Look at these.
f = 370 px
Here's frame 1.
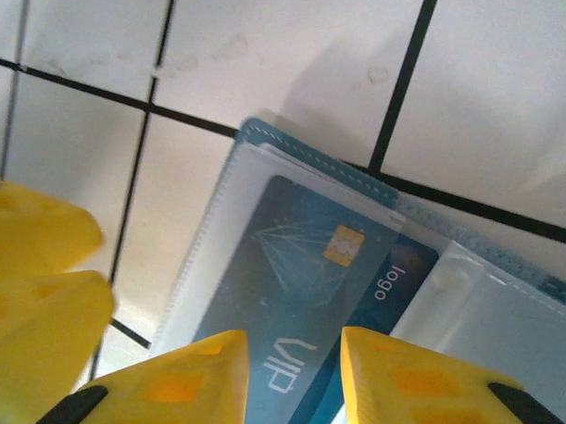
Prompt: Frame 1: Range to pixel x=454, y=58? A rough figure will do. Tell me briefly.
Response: Pixel x=454, y=58 appears at a camera distance of 4 in.

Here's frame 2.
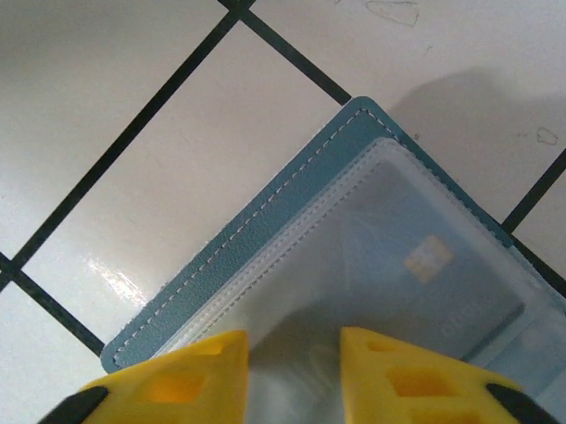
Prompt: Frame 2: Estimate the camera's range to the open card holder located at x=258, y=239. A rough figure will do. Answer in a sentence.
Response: The distance between the lens and the open card holder located at x=258, y=239 is 4 in.

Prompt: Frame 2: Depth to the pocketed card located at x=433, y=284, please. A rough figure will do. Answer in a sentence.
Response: The estimated depth of the pocketed card located at x=433, y=284 from the camera is 4 in.

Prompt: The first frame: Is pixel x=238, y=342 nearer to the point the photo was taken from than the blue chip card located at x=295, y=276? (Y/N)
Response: Y

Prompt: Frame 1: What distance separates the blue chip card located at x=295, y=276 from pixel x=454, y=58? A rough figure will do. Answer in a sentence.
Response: In the real scene, the blue chip card located at x=295, y=276 and pixel x=454, y=58 are separated by 3 in, point to point.

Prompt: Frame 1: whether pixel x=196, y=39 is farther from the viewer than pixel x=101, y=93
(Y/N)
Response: N

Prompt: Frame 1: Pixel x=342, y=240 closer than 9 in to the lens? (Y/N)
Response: Y

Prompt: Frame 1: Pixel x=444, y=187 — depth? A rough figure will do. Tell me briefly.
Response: The depth of pixel x=444, y=187 is 4 in.

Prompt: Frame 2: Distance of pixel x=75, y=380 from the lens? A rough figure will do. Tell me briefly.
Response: Pixel x=75, y=380 appears at a camera distance of 4 in.

